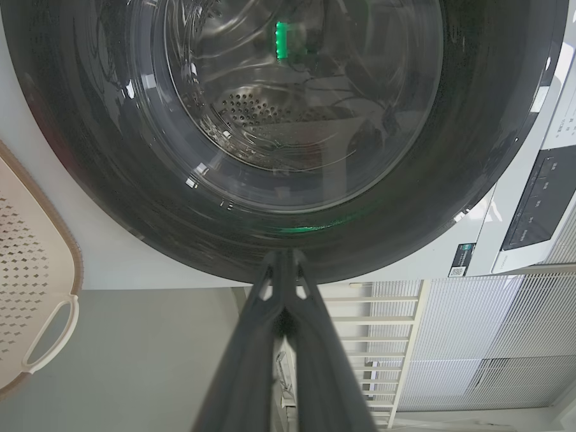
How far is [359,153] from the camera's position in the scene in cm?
38.8

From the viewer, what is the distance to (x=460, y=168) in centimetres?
32.8

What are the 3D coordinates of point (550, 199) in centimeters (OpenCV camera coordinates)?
(33.6, -2.2, 39.8)

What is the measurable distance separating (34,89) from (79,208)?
0.584ft

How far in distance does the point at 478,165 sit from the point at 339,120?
15.9 centimetres

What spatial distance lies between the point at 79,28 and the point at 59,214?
270 mm

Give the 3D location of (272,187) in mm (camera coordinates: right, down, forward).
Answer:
(-21, -38, 409)

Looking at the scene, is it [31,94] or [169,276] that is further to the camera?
[169,276]

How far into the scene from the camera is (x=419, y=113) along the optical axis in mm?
335

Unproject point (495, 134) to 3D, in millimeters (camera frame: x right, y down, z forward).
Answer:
(205, -81, 307)

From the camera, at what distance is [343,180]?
15.46 inches

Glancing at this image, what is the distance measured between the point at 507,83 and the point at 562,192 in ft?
0.666

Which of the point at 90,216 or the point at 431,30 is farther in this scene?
the point at 90,216

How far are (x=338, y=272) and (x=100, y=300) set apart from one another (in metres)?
0.583

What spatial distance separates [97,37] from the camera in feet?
0.907

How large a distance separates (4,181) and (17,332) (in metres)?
0.199

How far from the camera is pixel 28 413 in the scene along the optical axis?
50.1 cm

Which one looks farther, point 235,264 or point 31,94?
point 235,264

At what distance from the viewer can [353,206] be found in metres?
0.382

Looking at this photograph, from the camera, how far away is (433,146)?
0.337 metres

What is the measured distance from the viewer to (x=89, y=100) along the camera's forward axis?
0.306m
